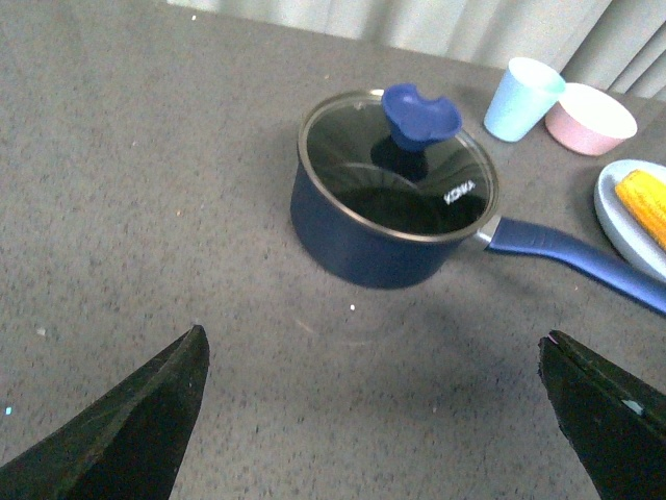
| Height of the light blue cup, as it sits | 81 mm |
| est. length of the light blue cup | 106 mm |
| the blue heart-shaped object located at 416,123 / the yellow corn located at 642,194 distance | 345 mm |
